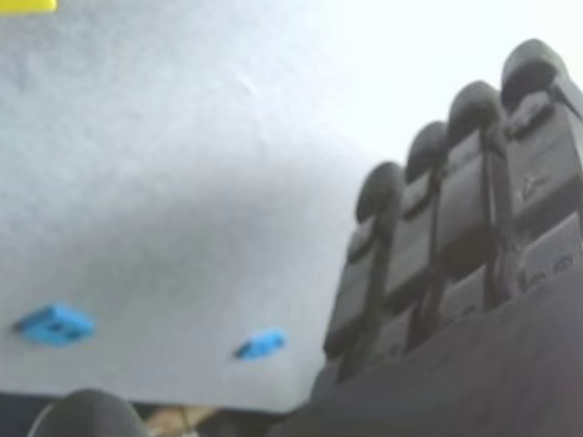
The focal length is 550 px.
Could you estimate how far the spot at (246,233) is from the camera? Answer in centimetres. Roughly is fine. Maybe 38 centimetres.
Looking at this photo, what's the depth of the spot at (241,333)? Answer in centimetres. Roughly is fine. Depth: 54 centimetres.
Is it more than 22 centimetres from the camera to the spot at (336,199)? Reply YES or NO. YES.
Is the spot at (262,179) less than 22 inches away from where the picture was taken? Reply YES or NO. YES.
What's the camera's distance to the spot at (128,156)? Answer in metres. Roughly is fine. 0.28 metres or so.
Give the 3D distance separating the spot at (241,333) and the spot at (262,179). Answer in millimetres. Somewhere around 248 millimetres.
